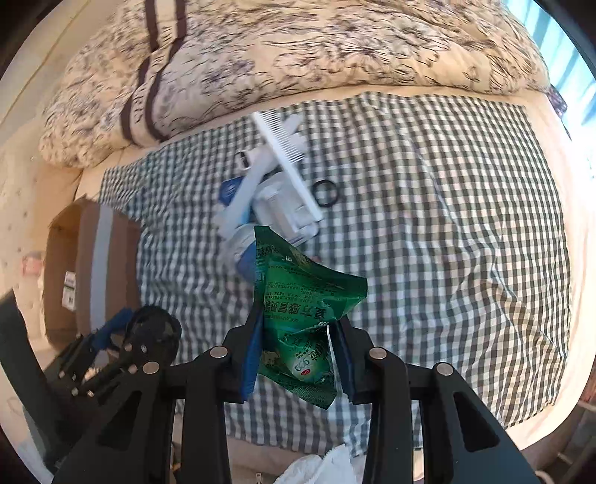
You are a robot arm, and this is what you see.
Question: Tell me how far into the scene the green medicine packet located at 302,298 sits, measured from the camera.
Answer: 10.1 centimeters.

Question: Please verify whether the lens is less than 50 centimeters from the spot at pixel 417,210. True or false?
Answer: True.

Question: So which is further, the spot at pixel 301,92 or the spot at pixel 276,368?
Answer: The spot at pixel 301,92.

